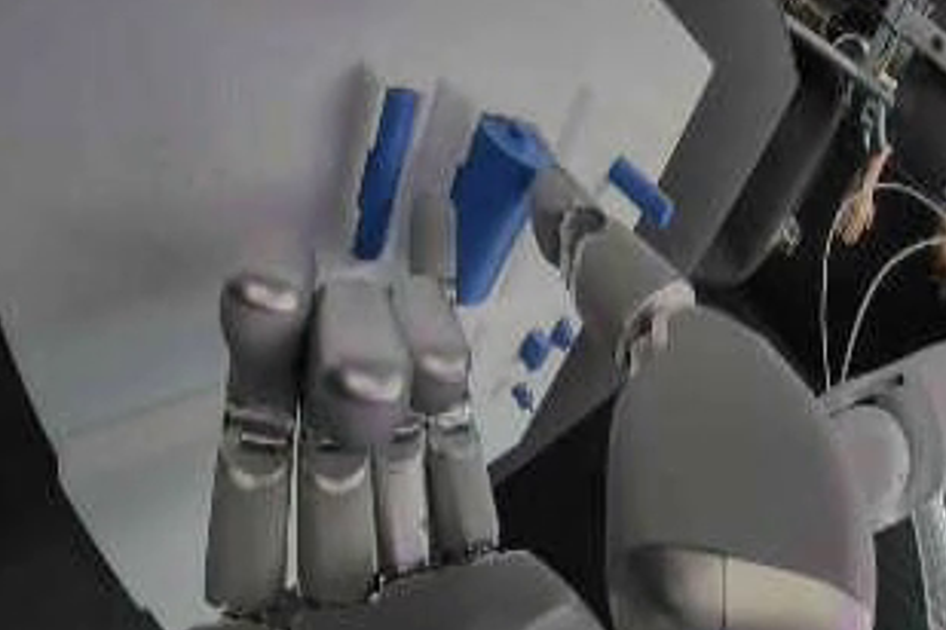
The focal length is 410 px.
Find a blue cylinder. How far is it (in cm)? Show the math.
Position in the image: (494, 185)
Opposite edges: (450, 193), (520, 224)
Size in the image = sqrt((520 - 450)^2 + (224 - 193)^2) = 77 px
Real size ≈ 2.7 cm
Distance from the camera = focal length * real size / size in the image = 410 * 2.7 / 77 = 14.4 cm
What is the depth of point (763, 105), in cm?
43.1
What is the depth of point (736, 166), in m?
0.493
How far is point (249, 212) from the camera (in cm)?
11.3
